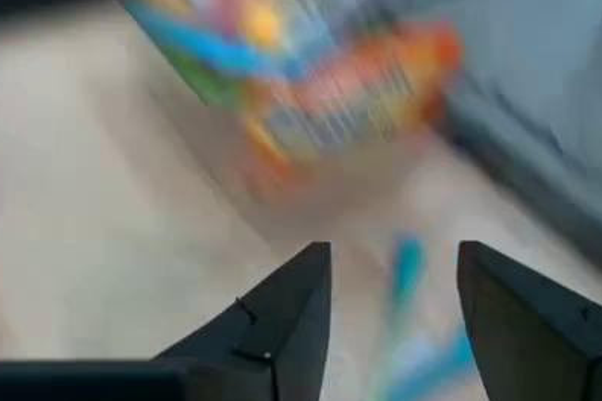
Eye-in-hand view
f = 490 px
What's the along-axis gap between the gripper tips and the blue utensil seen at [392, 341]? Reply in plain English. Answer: Around 11 cm to go.
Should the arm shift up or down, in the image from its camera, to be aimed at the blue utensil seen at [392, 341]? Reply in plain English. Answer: It's down.
